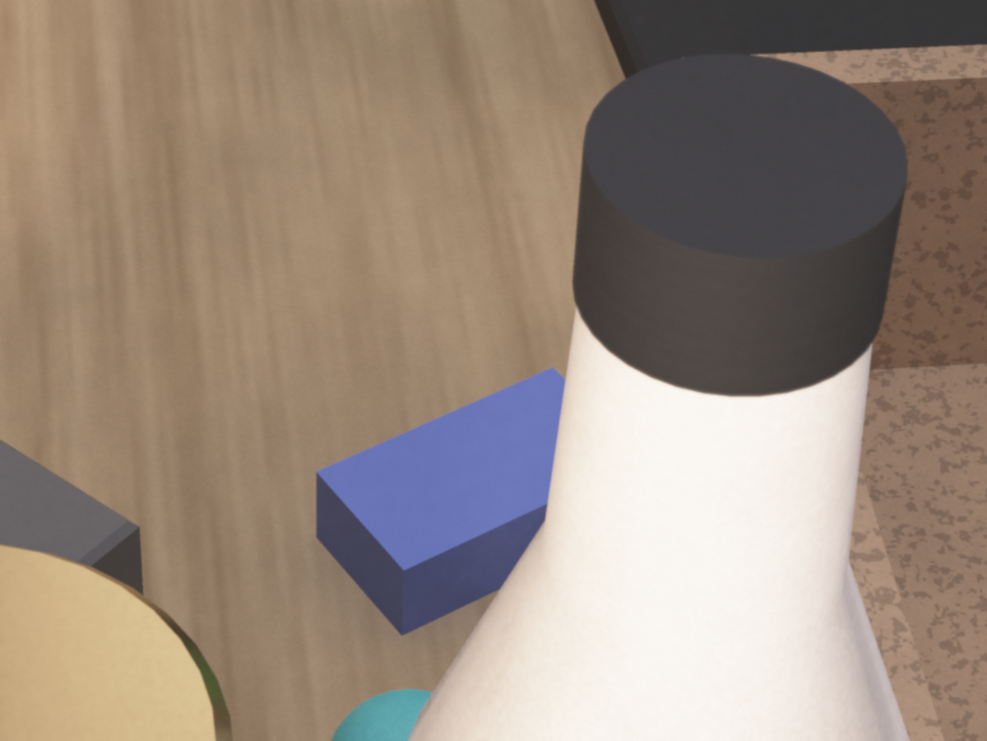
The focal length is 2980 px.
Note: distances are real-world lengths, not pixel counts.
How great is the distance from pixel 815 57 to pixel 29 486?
0.165 m

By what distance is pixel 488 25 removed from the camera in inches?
26.60

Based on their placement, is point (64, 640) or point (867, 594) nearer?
point (64, 640)

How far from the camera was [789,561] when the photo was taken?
0.959 feet

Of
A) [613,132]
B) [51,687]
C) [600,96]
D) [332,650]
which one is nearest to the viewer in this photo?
[613,132]

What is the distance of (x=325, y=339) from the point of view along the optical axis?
1.956 ft

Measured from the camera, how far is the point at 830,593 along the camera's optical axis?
0.991 feet

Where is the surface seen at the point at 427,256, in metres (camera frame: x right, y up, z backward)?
(-0.014, 0.024, -0.616)

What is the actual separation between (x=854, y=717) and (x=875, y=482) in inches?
10.19

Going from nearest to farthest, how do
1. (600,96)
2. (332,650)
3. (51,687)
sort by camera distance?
(51,687) < (332,650) < (600,96)

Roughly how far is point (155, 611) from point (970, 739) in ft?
0.727

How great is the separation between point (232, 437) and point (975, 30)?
0.659 ft

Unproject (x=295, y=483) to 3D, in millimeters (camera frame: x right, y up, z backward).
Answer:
(-38, -22, -566)

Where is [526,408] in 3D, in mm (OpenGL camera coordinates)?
(6, -7, -559)

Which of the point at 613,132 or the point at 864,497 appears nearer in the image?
the point at 613,132

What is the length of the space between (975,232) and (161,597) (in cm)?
16.9

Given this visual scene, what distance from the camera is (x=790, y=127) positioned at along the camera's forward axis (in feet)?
0.911

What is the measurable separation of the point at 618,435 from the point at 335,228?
34.2 cm

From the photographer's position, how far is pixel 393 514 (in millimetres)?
537

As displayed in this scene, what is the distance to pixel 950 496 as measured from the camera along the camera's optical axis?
1.859ft

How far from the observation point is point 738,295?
0.875 feet

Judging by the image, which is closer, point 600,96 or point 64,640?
point 64,640

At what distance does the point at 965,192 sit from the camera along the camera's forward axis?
1.847 ft
